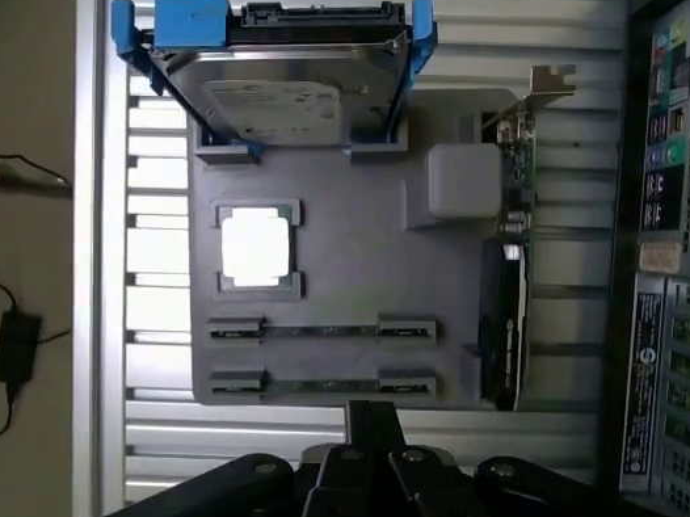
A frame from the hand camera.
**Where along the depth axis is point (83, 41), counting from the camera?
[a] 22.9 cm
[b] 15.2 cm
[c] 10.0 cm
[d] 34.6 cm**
d

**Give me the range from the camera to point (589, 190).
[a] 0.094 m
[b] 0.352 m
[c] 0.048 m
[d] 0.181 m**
b

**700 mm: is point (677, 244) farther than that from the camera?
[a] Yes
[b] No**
b

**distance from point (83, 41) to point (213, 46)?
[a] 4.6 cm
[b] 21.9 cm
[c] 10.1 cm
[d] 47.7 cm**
b

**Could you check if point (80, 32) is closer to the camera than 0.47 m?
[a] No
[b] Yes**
b

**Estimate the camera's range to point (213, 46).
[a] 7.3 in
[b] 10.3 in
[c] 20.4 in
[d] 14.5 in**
a

